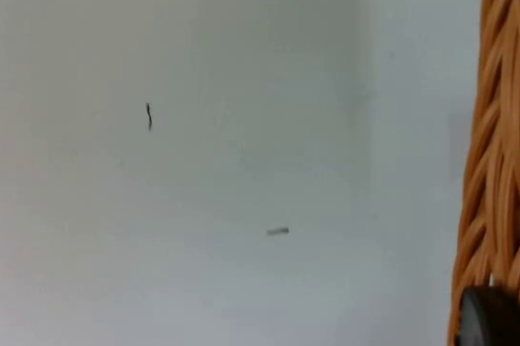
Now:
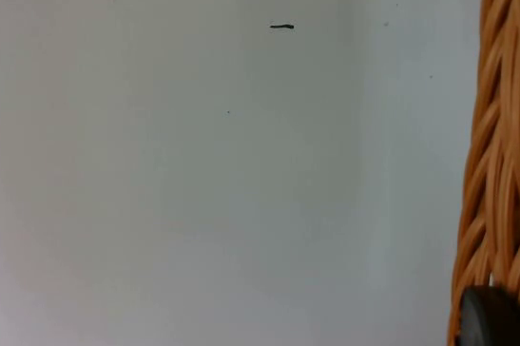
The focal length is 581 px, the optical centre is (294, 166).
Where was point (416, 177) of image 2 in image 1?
out of view
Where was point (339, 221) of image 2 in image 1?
out of view
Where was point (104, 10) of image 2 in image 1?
[103, 235]
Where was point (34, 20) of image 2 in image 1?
[33, 253]
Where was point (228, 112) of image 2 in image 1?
[222, 312]
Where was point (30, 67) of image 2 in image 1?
[28, 298]
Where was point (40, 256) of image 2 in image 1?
out of view
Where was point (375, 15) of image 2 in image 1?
[365, 204]
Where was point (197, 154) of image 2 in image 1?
out of view
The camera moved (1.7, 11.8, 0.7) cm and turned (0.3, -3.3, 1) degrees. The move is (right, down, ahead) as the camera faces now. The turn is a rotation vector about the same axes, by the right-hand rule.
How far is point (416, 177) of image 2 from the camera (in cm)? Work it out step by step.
In image 1: out of view, so can't triangulate
Depth by eye: about 39.1 cm
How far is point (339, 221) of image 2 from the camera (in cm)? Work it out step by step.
In image 1: out of view, so can't triangulate
Depth by eye: about 37.4 cm
